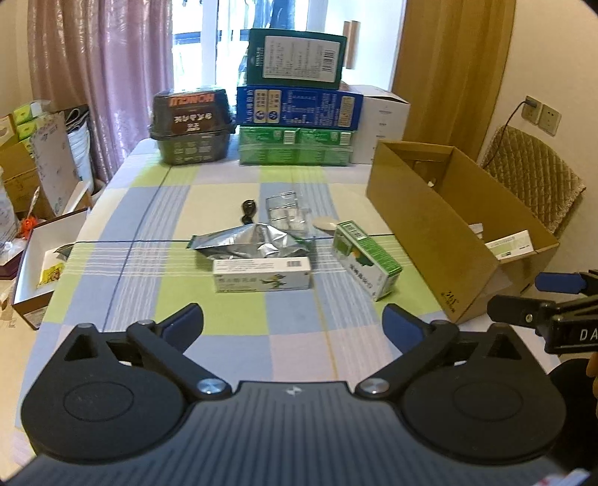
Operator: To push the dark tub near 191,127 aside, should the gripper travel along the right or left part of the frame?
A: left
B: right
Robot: A
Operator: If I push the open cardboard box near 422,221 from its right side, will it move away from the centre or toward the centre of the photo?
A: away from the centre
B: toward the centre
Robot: B
